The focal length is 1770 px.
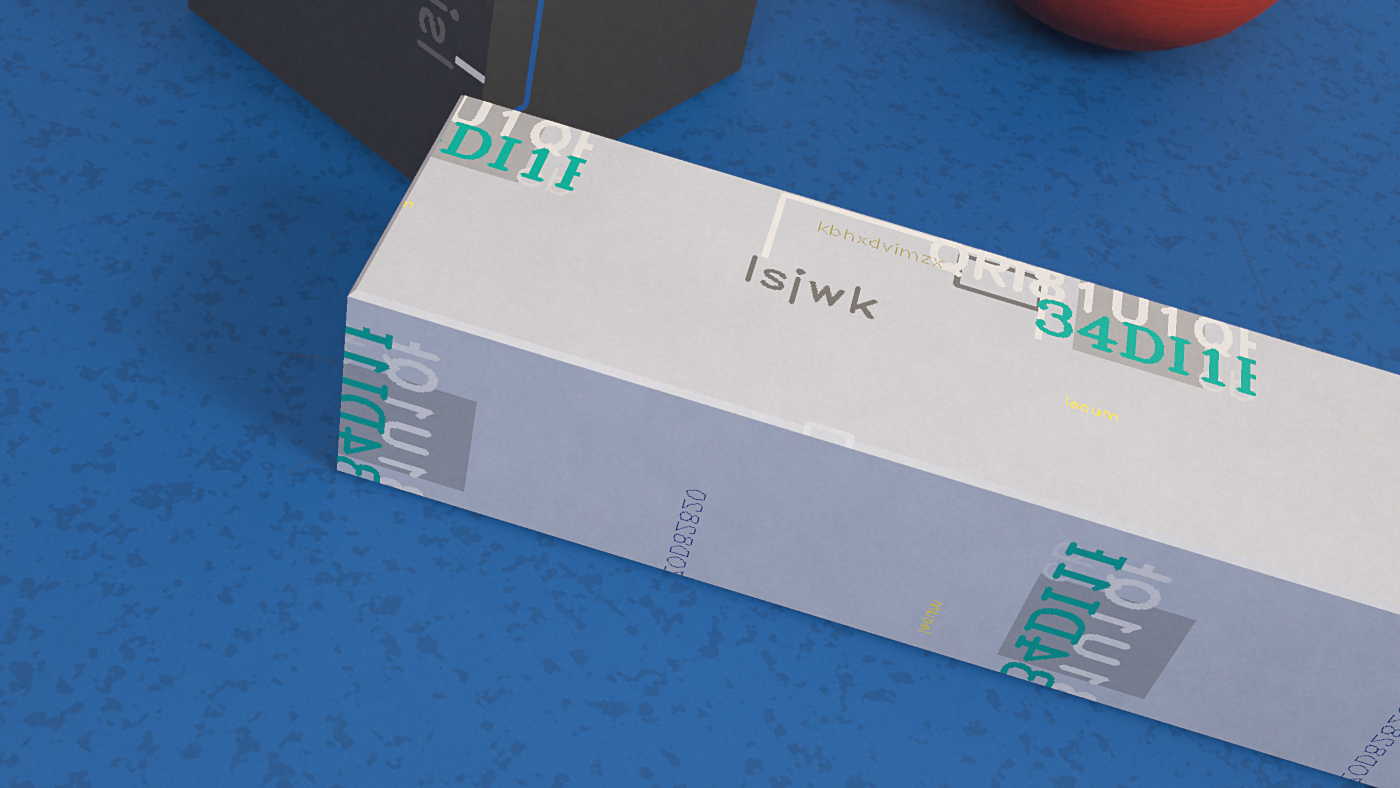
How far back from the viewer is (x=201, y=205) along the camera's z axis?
291 mm

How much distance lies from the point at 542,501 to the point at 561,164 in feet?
0.161

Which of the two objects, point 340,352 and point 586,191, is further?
point 340,352

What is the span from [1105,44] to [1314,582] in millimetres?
162

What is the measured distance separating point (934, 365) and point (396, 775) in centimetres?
9.0

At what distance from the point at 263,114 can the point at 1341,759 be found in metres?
0.204

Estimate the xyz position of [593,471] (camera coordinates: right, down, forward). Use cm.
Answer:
(-1.5, 1.1, 24.6)

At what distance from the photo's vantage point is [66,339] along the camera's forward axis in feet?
0.874

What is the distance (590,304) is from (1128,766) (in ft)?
0.327

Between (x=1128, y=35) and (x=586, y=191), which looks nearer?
(x=586, y=191)

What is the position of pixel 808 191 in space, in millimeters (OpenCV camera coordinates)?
(20, -37, 323)

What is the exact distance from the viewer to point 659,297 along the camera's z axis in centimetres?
24.3

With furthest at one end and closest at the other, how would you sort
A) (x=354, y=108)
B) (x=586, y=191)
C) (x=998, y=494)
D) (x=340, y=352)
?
(x=354, y=108) → (x=340, y=352) → (x=586, y=191) → (x=998, y=494)

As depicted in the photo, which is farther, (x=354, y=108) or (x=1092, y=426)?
(x=354, y=108)

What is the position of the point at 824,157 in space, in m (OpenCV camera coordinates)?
(0.023, -0.044, 0.331)

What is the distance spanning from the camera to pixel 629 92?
1.035 feet

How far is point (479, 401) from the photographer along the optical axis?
0.241 meters

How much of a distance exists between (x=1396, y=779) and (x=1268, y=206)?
0.435 ft

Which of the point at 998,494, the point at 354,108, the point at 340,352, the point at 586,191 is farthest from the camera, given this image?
the point at 354,108

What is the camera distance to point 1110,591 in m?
0.239

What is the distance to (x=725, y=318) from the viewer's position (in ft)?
0.795

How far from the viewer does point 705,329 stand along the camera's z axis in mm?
240

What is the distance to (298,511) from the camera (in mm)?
253
